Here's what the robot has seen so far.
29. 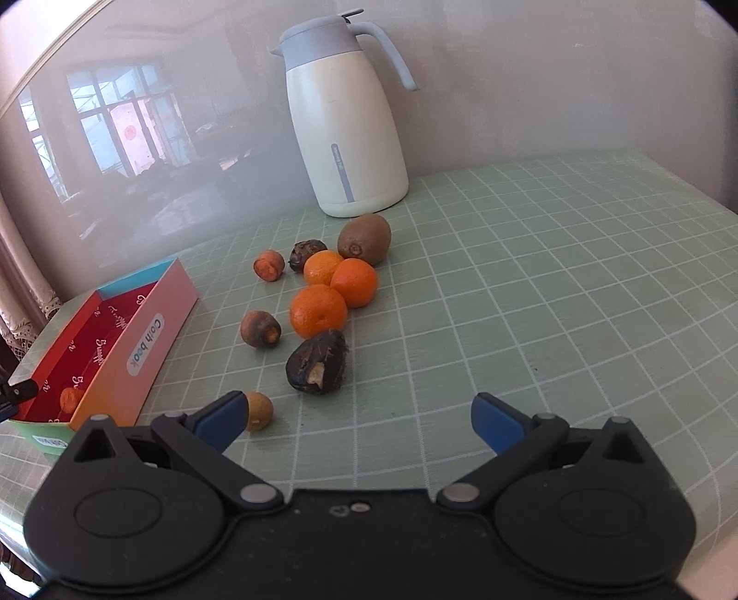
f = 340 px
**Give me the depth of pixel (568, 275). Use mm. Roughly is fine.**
roughly 232 millimetres

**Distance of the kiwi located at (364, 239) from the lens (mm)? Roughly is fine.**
roughly 286 millimetres

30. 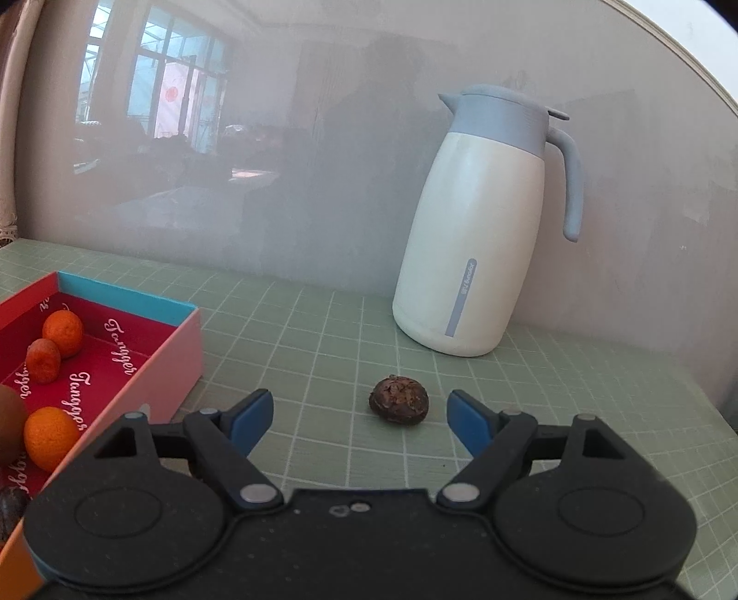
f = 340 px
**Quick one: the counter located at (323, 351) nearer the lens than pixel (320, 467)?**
no

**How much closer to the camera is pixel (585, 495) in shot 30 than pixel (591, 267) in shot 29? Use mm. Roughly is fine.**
181 millimetres

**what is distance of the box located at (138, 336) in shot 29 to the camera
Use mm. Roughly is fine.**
roughly 252 millimetres

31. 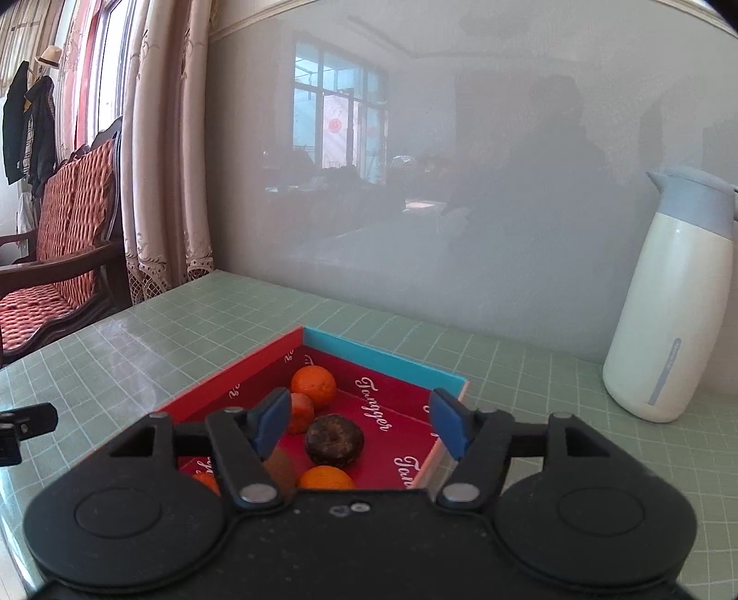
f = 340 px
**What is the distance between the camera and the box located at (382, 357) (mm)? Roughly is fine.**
roughly 276 millimetres

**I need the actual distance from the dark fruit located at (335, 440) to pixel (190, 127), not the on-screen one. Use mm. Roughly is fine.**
roughly 586 millimetres

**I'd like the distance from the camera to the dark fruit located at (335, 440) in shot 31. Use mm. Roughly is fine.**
roughly 219 millimetres

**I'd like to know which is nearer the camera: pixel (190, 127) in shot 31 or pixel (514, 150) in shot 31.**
pixel (514, 150) in shot 31

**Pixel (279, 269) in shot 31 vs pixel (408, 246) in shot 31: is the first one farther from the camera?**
yes

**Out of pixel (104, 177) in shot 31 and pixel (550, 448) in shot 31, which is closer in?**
pixel (550, 448) in shot 31

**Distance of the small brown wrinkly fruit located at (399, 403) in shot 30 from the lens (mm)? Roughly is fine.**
roughly 217 millimetres

